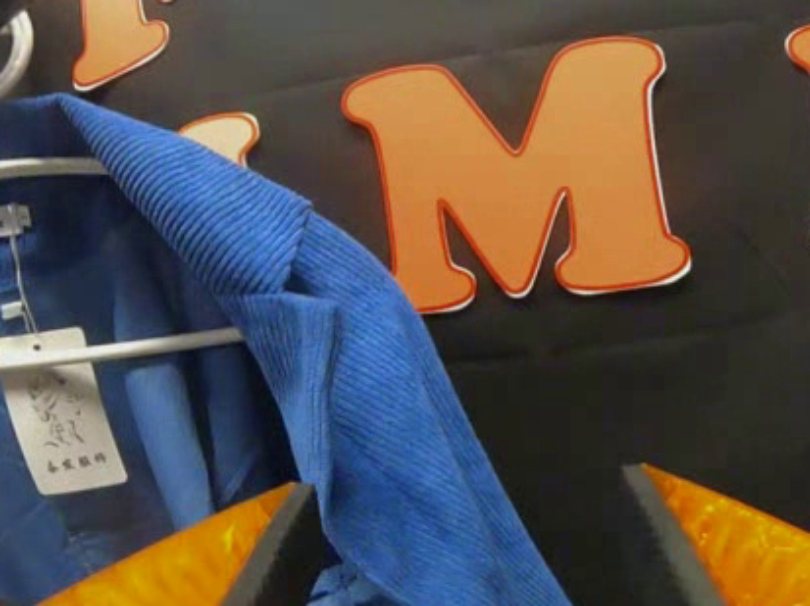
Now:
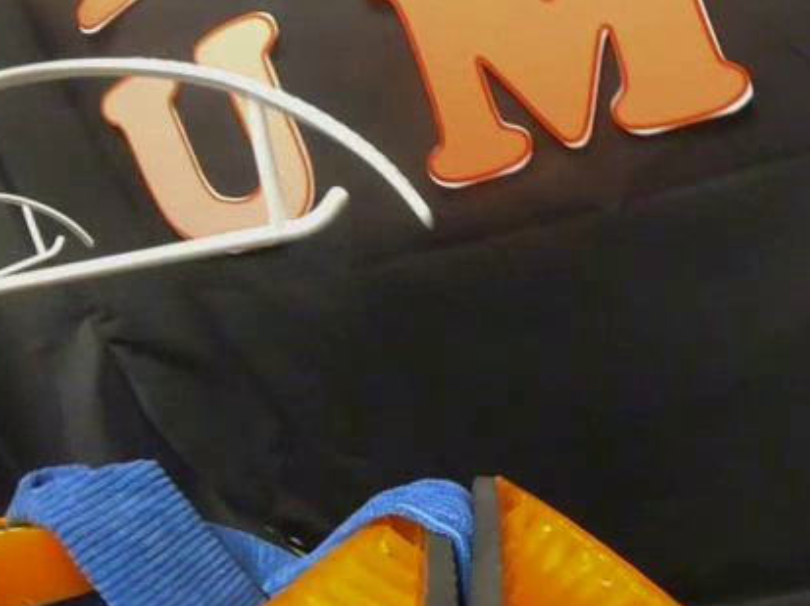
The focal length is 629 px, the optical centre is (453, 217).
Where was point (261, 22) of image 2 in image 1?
[245, 122]
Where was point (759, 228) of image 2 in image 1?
[675, 388]
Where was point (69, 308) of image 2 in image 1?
hidden
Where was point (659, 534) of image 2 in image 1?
out of view
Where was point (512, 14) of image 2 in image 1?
[480, 163]
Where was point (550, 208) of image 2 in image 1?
[483, 349]
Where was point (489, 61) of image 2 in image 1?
[450, 205]
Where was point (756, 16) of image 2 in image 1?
[707, 194]
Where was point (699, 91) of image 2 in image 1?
[640, 261]
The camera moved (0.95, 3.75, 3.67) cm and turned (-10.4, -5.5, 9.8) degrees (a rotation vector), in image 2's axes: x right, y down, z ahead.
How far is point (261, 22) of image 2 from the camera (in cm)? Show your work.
In image 1: (245, 122)
Lens distortion: too large to triangulate
Estimated depth ≈ 68.9 cm
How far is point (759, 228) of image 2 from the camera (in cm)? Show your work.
In image 1: (675, 388)
Lens distortion: too large to triangulate
Estimated depth ≈ 64.1 cm
